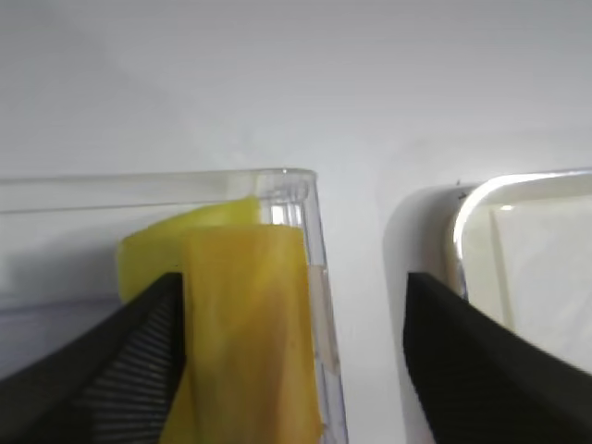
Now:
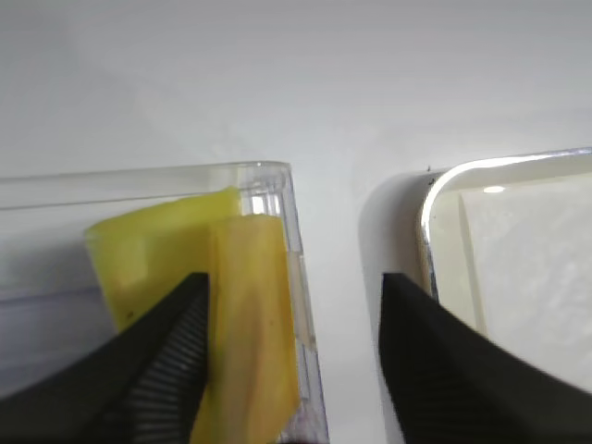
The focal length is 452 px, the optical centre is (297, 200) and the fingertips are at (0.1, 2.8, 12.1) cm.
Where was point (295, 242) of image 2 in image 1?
[318, 255]
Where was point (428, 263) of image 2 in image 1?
[461, 282]
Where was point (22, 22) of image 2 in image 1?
[38, 21]
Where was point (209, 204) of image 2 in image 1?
[226, 213]
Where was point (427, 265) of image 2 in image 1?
[459, 284]
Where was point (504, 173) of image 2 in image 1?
[540, 189]
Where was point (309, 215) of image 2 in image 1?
[333, 227]
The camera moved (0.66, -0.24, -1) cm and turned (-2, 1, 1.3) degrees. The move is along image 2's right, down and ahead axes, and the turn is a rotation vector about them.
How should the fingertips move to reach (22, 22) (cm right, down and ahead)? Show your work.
In image 1: (38, 21)
Lens distortion: small
With the camera's turn undone = (38, 21) rotated by (2, -1, -1.3) degrees = (19, 7)
Parallax in y = 7 - 22 = -15 px
Pixels from centre = 7 - 200 = -193 px
Depth = (focal length * move down - pixels from centre * move ahead) / parallax = (452 * (-0.24) - (-193) * (-1)) / (-15) = (-108.48 - 193) / (-15) = -301.48 / (-15) = 20.1 cm
Right of the camera: about -12.1 cm
Down from the camera: about -7.8 cm
From the fingertips = (right, down, depth) - fingertips = (-12.1, -7.8, 20.1) - (0.1, 2.8, 12.1) = (-12.2, -10.6, 8.0) cm
Would the fingertips close on that exact spot? no
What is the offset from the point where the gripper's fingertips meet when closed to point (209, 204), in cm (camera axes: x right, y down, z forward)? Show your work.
In image 1: (226, 213)
Lens distortion: small
With the camera's turn undone = (226, 213) rotated by (2, -1, -1.3) degrees = (218, 199)
Parallax in x = 218 - 209 = 9 px, too small to triangulate
Depth: about 14.3 cm
Right of the camera = (x - centre x) * depth / focal length = (209 - 297) * 14.3 / 452 = -2.8 cm
Down from the camera = (y - centre y) * depth / focal length = (204 - 200) * 14.3 / 452 = 0.1 cm
From the fingertips = (right, down, depth) - fingertips = (-2.8, 0.1, 14.3) - (0.1, 2.8, 12.1) = (-2.9, -2.7, 2.2) cm
Would the fingertips close on that exact spot? no
